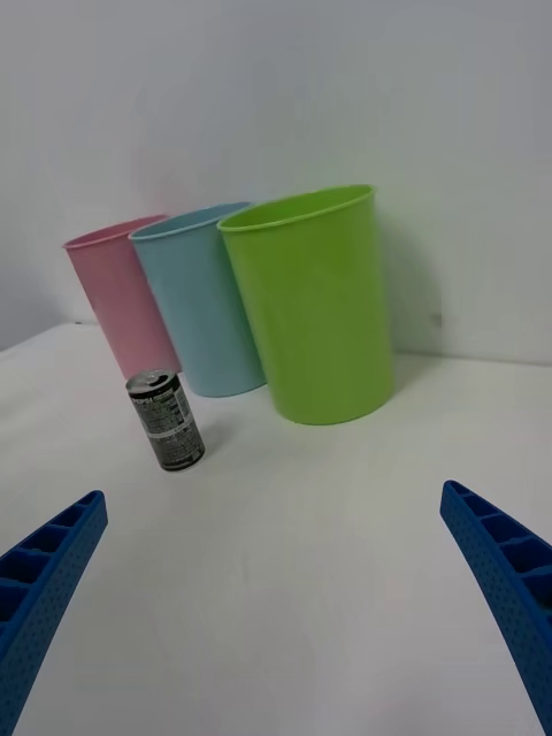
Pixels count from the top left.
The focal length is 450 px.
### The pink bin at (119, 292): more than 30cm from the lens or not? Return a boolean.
True

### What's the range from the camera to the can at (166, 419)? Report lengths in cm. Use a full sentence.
From the lens, the can at (166, 419) is about 45.3cm away.

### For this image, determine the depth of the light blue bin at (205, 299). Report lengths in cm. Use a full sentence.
The z-distance from the camera to the light blue bin at (205, 299) is 53.8cm.

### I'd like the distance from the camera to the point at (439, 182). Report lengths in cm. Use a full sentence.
From the viewpoint of this photo, the point at (439, 182) is 46.4cm away.

